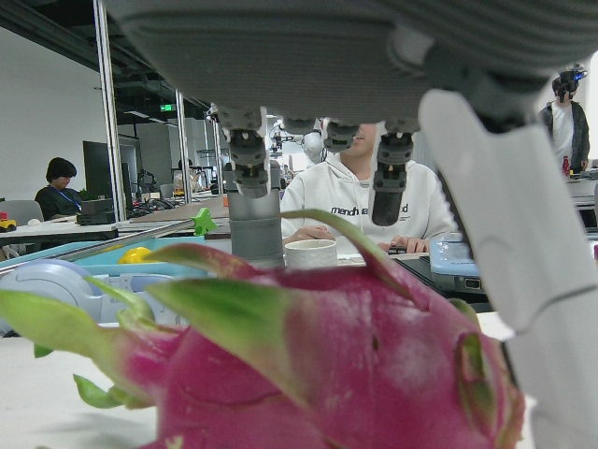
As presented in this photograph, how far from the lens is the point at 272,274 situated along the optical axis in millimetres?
158

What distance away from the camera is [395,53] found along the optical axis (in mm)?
81

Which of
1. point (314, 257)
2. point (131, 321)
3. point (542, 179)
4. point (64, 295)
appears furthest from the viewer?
point (314, 257)

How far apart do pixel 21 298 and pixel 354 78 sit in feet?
0.518

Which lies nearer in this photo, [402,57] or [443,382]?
[402,57]

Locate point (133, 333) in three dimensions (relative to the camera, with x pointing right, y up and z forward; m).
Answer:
(-0.068, -0.045, 0.174)

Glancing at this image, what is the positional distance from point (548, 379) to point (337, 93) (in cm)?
6.6

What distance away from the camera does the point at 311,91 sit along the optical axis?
92mm

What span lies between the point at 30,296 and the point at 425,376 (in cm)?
15.1

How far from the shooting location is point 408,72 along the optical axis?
86mm

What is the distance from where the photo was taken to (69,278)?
0.407 metres

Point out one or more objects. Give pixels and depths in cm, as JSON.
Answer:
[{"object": "fruit", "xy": [327, 375], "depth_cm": 11.6}]

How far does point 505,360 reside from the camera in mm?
79

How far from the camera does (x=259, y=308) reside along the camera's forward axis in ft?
0.376

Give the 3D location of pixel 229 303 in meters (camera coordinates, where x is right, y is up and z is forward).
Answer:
(-0.019, -0.021, 0.113)

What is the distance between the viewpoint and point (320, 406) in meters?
0.115

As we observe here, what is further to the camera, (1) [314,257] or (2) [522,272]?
(1) [314,257]

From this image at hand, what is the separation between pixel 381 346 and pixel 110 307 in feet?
1.188
